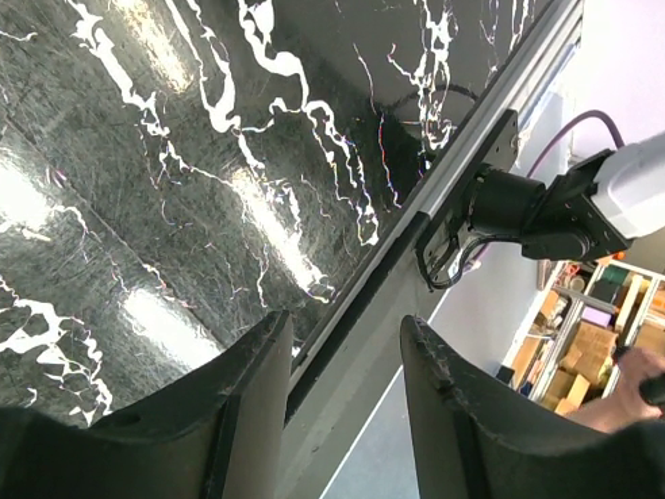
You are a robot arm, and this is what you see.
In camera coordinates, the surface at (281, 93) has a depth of 11.0 in.
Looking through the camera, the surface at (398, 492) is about 25.6 in away.
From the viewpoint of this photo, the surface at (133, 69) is 8.3 in away.
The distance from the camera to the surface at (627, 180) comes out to 15.3 in.
